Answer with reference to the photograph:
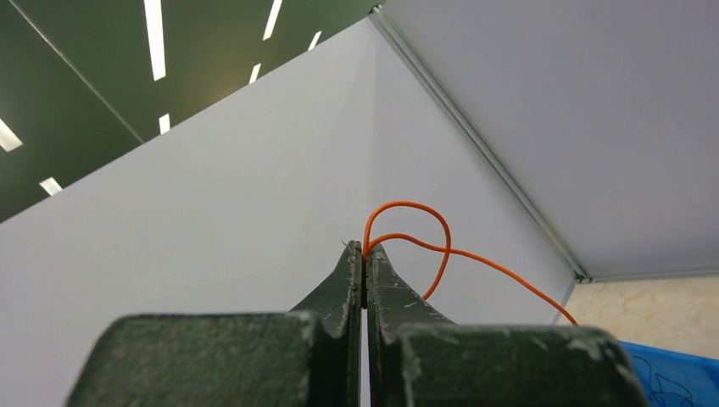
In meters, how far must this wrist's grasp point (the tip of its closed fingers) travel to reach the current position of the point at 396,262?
0.695

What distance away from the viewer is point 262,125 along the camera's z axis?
2.529ft

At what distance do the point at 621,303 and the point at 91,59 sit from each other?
8.991ft

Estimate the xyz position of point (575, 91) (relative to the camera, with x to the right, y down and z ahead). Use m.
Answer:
(0.450, -0.241, 0.778)

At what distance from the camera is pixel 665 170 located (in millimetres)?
756

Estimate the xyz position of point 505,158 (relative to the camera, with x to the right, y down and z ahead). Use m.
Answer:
(0.388, -0.123, 1.010)

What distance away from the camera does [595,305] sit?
35.74 inches

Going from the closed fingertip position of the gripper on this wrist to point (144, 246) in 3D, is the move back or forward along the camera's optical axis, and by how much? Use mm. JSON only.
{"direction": "forward", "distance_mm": 475}

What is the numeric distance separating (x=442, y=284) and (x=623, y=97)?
543 millimetres

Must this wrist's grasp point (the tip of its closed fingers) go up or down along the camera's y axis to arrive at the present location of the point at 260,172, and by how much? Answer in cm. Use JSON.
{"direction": "up", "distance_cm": 8.2}

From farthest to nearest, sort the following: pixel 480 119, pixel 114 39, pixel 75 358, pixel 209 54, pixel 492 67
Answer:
pixel 209 54, pixel 114 39, pixel 480 119, pixel 492 67, pixel 75 358

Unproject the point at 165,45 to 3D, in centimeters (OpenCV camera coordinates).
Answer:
(-131.8, -104.5, 239.6)

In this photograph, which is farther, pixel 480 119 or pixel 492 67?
pixel 480 119

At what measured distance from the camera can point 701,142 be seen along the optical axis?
0.686m

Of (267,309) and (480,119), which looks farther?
(480,119)

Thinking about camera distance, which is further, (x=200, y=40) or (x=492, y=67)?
(x=200, y=40)

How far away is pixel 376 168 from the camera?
868 millimetres

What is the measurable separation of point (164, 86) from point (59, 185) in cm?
101.9

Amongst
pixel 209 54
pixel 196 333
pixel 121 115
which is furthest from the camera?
pixel 209 54

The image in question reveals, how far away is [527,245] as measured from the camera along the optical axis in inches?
40.20

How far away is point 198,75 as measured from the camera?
2.840 m

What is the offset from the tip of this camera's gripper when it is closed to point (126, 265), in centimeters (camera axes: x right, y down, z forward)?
(-39.9, 8.5, 45.7)

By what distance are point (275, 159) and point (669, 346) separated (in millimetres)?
860

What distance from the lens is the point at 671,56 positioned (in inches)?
25.10

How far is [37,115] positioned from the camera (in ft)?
6.942

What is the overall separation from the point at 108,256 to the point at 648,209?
3.603ft

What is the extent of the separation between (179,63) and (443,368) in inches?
120.56
